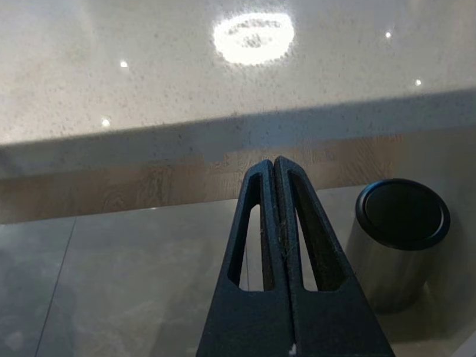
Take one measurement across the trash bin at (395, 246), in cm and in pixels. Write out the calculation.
Physical size ≈ 18.4 cm
Opposite edges: (351, 227), (431, 262)
Size in the image = √((431 − 351)² + (262 − 227)²) = 87 px
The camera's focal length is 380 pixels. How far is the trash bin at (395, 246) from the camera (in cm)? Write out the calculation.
Depth = focal length × physical size ÷ size in the image = 380 × 18.4 ÷ 87 = 80.4 cm
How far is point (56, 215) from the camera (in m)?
1.32
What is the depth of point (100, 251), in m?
1.20
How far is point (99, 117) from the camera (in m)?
0.31
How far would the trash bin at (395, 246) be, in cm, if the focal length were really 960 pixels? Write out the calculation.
Depth = focal length × physical size ÷ size in the image = 960 × 18.4 ÷ 87 = 203.0 cm
